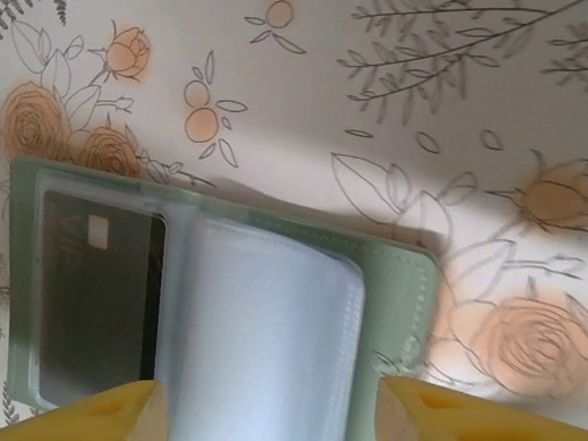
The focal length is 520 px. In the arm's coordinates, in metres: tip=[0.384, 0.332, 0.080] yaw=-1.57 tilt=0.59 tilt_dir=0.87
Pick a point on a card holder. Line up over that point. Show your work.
Card holder: at (259, 338)
Going straight down, the gripper lands at: (362, 319)
Offset right in the picture ≈ -0.032 m
Offset up in the picture ≈ -0.009 m
Picture right, in the arm's axes = (cos(yaw), sin(yaw)) = (cos(-1.57), sin(-1.57)) = (0.001, -1.000)
Picture up, in the arm's axes = (-sin(yaw), cos(yaw)) = (1.000, 0.001)
Move = offset right × picture right + offset up × picture up = -0.032 × (0.001, -1.000) + (-0.009) × (1.000, 0.001) = (-0.009, 0.032) m
New position = tip + move = (0.384, 0.332) + (-0.009, 0.032) = (0.375, 0.364) m
Distance to move = √((-0.009)² + 0.032²) = 0.033 m
Lined up to begin with (within 0.02 m)? 0.033 ≥ 0.02, so no
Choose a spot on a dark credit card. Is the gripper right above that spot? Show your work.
Dark credit card: at (101, 248)
Going straight down, the gripper lands at: (362, 319)
Offset right in the picture ≈ -0.091 m
Offset up in the picture ≈ 0.016 m
Picture right, in the arm's axes = (cos(yaw), sin(yaw)) = (cos(-1.57), sin(-1.57)) = (0.001, -1.000)
Picture up, in the arm's axes = (-sin(yaw), cos(yaw)) = (1.000, 0.001)
Move = offset right × picture right + offset up × picture up = -0.091 × (0.001, -1.000) + 0.016 × (1.000, 0.001) = (0.016, 0.091) m
New position = tip + move = (0.384, 0.332) + (0.016, 0.091) = (0.400, 0.423) m
Distance to move = √(0.016² + 0.091²) = 0.092 m
Lined up (within 0.02 m)? 0.092 ≥ 0.02, so no
